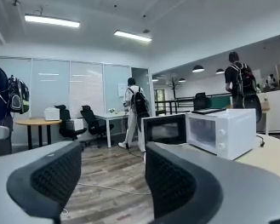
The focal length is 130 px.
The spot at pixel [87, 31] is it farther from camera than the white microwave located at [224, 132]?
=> Yep.
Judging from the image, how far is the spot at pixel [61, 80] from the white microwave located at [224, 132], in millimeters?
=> 3793
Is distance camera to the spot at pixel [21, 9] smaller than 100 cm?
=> Nope.
